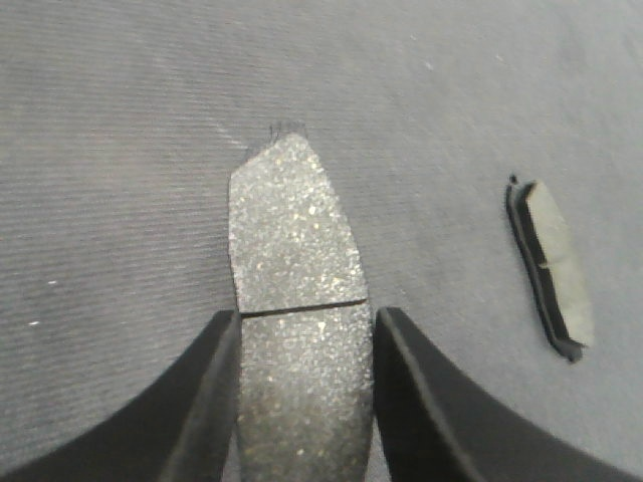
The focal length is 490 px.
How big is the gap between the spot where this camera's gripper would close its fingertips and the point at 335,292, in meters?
0.014

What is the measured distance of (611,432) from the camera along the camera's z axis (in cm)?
31.9

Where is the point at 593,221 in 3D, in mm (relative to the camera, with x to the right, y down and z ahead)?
(207, 1, 364)

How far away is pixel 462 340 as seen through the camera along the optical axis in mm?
268

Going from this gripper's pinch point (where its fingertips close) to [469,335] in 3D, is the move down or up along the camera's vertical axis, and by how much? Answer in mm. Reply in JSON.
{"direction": "down", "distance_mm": 33}

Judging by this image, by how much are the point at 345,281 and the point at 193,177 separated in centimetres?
10.8

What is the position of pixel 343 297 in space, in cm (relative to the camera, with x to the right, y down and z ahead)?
(0.8, 1.9, 12.2)

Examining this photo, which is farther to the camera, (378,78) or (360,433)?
(378,78)

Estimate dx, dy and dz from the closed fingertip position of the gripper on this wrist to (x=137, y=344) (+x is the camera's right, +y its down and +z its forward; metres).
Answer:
(-0.062, 0.015, 0.059)

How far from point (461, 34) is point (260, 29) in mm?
157

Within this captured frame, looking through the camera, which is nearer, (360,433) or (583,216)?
(360,433)

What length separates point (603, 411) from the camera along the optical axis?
1.048 feet

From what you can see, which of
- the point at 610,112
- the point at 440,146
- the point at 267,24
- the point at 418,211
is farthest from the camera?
the point at 610,112

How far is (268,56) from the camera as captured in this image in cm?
24.5

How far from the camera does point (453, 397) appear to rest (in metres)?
0.079

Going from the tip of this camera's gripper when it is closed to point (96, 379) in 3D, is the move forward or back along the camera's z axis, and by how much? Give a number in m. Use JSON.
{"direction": "forward", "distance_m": 0.051}

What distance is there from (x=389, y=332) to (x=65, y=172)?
0.455 ft

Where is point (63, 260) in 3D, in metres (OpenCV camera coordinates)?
(-0.086, 0.014, 0.175)

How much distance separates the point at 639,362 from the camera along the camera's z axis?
0.354 m

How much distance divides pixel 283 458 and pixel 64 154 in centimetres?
13.7

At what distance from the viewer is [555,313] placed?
11.73 inches

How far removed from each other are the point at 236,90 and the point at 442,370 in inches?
6.93

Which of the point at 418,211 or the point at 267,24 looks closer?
the point at 267,24

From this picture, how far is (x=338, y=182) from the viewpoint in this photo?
24.9 centimetres

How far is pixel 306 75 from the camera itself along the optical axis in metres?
0.255

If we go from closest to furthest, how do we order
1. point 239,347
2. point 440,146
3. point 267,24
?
point 239,347, point 267,24, point 440,146

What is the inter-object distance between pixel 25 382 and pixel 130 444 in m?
0.119
